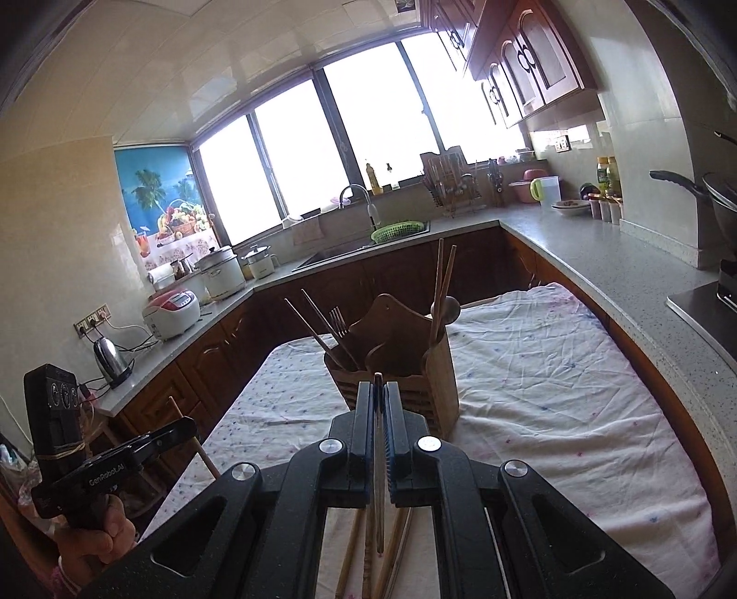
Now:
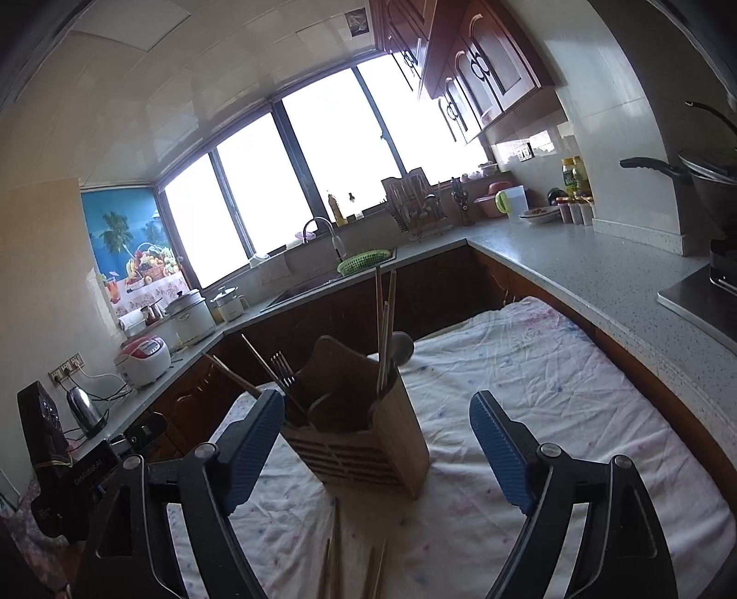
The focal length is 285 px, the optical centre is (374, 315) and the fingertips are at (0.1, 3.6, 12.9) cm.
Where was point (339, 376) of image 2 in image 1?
[393, 329]
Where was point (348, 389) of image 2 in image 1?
[400, 341]
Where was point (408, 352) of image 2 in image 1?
[455, 314]
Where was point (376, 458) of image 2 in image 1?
[418, 401]
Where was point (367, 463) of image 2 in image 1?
[409, 406]
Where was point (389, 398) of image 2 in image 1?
[438, 350]
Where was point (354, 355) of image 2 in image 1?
[409, 312]
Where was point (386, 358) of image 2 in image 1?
[438, 316]
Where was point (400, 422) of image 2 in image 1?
[443, 373]
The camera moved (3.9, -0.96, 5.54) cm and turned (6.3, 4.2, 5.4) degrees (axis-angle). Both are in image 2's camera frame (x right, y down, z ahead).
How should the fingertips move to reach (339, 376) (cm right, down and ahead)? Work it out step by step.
Match in image 1: (393, 329)
Lens distortion: small
Corrected for the turn = (393, 329) rotated by (-6.3, -4.2, -5.4) degrees = (375, 360)
Disparity in x = 375 − 339 = 36 px
Pixels from centre = 375 − 374 = 1 px
Depth = (focal length × move right − pixels from centre × move ahead) ÷ disparity = (285 × 3.9 − 1 × 5.54) ÷ 36 = (1111.5 − 5.54) ÷ 36 = 1105.96 ÷ 36 = 30.7 cm
Right of the camera = (x − centre x) × depth ÷ focal length = (339 − 374) × 30.7 ÷ 285 = -3.8 cm
Down from the camera = (y − centre y) × depth ÷ focal length = (376 − 315) × 30.7 ÷ 285 = 6.6 cm
Offset = (right, down, depth) − fingertips = (-3.8, 6.6, 30.7) − (0.1, 3.6, 12.9) = (-3.9, 3.0, 17.8) cm
Between the fingers? no
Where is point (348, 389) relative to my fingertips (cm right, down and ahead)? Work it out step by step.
Match in image 1: (400, 341)
Lens distortion: small
Corrected for the turn = (400, 341) rotated by (-6.3, -4.2, -5.4) degrees = (383, 371)
Disparity in x = 383 − 348 = 35 px
Pixels from centre = 383 − 374 = 9 px
Depth = (focal length × move right − pixels from centre × move ahead) ÷ disparity = (285 × 3.9 − 9 × 5.54) ÷ 35 = (1111.5 − 49.86) ÷ 35 = 1061.64 ÷ 35 = 30.3 cm
Right of the camera ≈ -2.9 cm
Down from the camera ≈ 8.0 cm
Offset = (right, down, depth) − fingertips = (-2.9, 8.0, 30.3) − (0.1, 3.6, 12.9) = (-3.0, 4.4, 17.4) cm
Between the fingers? no
